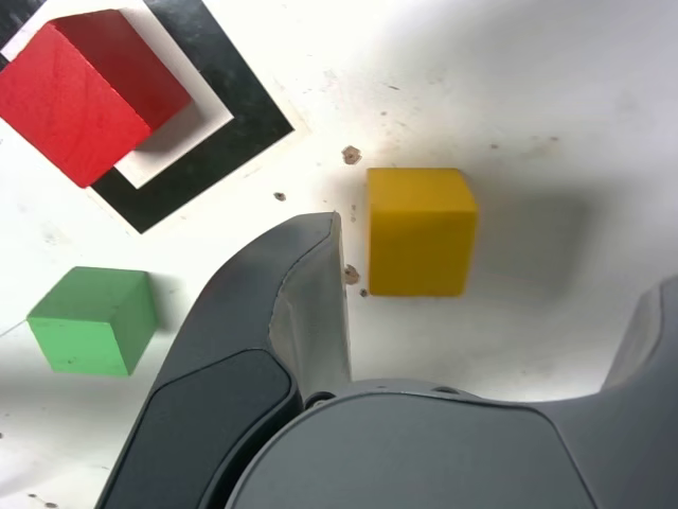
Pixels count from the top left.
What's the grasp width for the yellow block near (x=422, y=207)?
38 mm
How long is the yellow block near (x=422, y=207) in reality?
54 mm
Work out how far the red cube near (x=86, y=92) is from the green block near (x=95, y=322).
107 mm
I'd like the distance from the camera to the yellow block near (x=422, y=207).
149 mm
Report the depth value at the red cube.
130 mm
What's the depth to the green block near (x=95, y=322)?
189 mm
